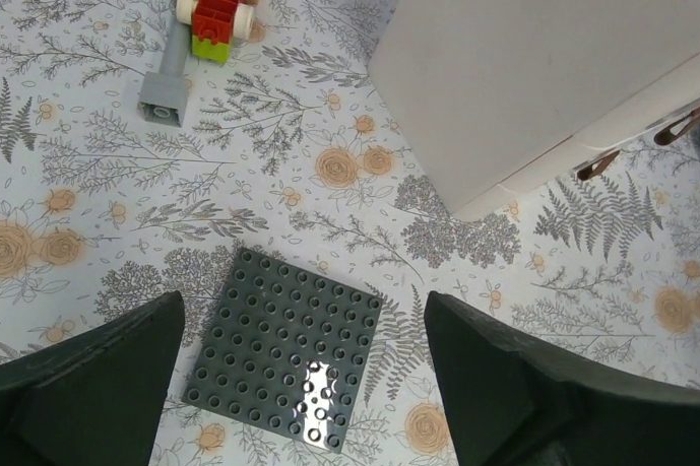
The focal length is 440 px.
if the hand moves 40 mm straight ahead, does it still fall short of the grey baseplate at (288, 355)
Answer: Yes.
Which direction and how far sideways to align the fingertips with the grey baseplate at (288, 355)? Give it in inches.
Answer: 0.6 in to the left to line up with the grey baseplate at (288, 355).
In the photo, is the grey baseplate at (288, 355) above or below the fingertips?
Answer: The grey baseplate at (288, 355) appears below the fingertips in the photo.
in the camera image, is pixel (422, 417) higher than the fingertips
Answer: No.
